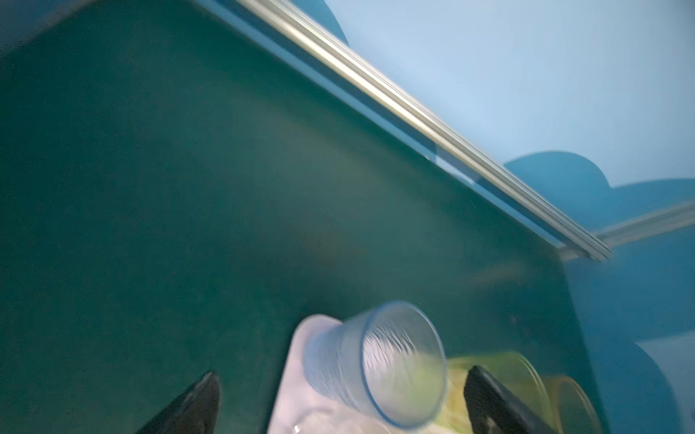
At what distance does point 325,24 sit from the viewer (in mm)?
402

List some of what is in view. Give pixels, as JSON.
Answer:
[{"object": "tall pale blue glass", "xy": [391, 361]}]

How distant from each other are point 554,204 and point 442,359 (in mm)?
686

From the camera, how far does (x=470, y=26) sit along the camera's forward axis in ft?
1.258

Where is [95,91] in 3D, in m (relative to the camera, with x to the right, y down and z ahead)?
(-0.271, -0.153, 0.268)

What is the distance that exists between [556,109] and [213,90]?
0.604 meters

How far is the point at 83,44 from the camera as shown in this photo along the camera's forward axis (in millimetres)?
279

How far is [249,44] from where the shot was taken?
1.340 feet

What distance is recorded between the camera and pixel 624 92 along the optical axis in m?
0.431

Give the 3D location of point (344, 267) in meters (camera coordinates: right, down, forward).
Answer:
(0.002, 0.038, 0.344)

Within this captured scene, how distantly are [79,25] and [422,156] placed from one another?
0.557m

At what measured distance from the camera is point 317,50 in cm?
38.2

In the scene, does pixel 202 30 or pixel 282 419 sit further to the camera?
pixel 202 30

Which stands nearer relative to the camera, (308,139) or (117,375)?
(117,375)

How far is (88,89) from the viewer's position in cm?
26.5

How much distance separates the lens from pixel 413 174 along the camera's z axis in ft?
1.661

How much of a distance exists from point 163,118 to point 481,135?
57.2 centimetres

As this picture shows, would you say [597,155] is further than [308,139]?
Yes
